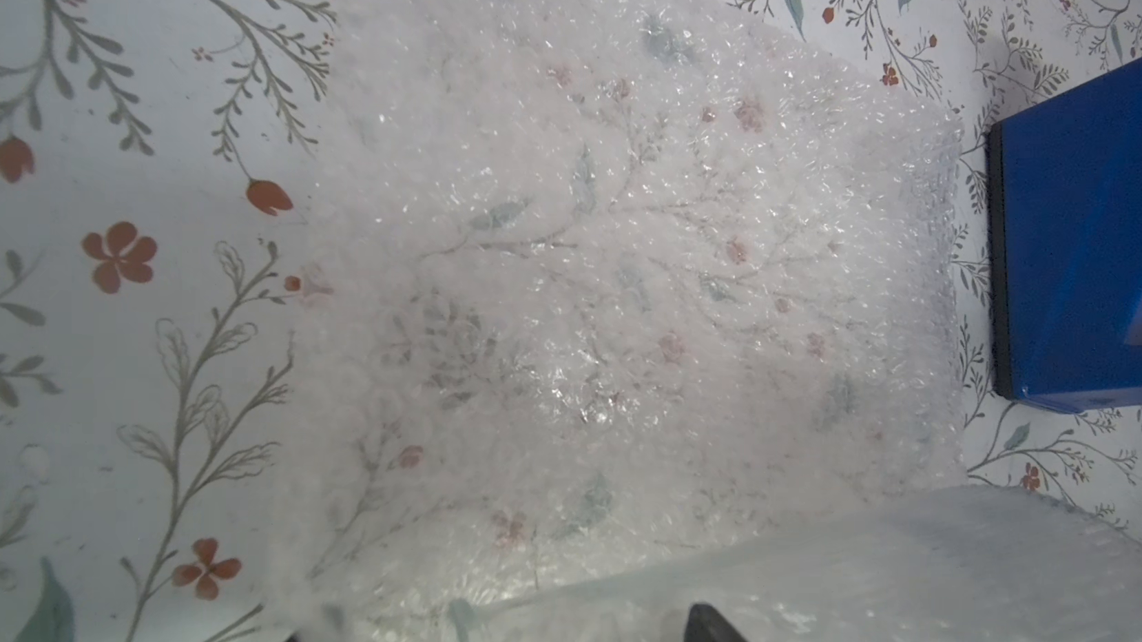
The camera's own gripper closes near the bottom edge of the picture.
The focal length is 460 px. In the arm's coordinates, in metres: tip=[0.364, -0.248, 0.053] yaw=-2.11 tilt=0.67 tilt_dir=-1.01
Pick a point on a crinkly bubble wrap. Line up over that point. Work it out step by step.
Crinkly bubble wrap: pixel (627, 350)
Where the gripper would land: (473, 563)
Error right in the picture ≈ 0.054 m
Error up in the picture ≈ 0.065 m
Picture right, in the arm's axes = (cos(yaw), sin(yaw)) = (cos(-2.11), sin(-2.11)) = (-0.513, -0.858)
Picture up, in the arm's axes = (-sin(yaw), cos(yaw)) = (0.858, -0.513)
Move = error right × picture right + error up × picture up = 0.054 × (-0.513, -0.858) + 0.065 × (0.858, -0.513) = (0.028, -0.080) m
New position = tip + move = (0.364, -0.248) + (0.028, -0.080) = (0.392, -0.328) m
Distance to move = √(0.028² + (-0.080)²) = 0.085 m
Lined up before the move (within 0.02 m)? 0.085 ≥ 0.02, so no
